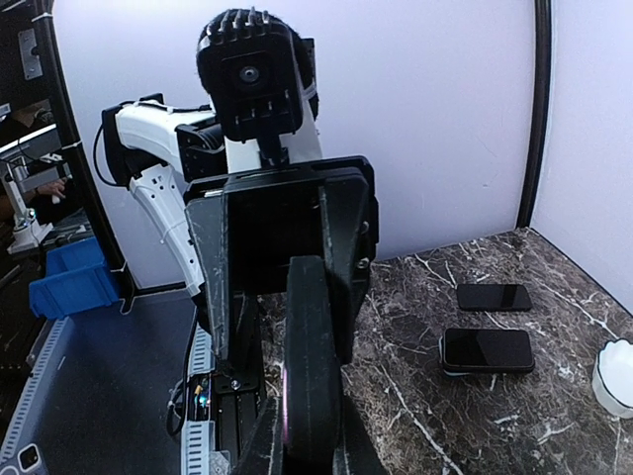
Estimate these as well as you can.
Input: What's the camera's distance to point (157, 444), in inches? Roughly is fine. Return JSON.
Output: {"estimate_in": 15}
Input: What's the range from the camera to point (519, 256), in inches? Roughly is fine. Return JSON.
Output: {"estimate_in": 26}
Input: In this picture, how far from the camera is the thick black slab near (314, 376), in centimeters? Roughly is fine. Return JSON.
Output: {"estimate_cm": 7}
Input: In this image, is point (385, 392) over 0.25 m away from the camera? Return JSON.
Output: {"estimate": true}
